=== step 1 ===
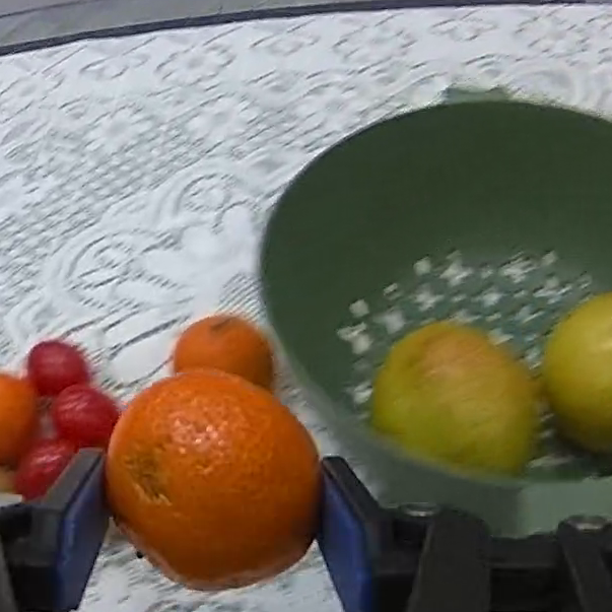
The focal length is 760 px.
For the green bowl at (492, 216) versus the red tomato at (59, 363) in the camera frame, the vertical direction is up.
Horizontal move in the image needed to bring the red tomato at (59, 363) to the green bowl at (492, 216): right.
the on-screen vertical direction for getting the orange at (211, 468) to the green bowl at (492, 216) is up
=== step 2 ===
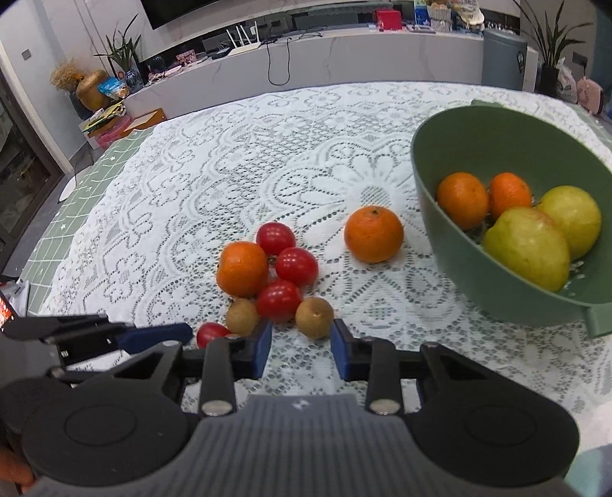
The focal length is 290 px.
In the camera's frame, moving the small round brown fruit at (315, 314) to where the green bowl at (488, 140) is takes 16 cm right, 14 cm up and 3 cm forward.
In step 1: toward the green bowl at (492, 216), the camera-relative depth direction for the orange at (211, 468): farther
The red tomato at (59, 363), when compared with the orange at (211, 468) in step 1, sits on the left.
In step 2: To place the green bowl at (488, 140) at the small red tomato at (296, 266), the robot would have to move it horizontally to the left in the image.
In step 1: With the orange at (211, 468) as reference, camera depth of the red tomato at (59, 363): farther.
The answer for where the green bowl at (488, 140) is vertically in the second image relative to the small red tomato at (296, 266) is up.
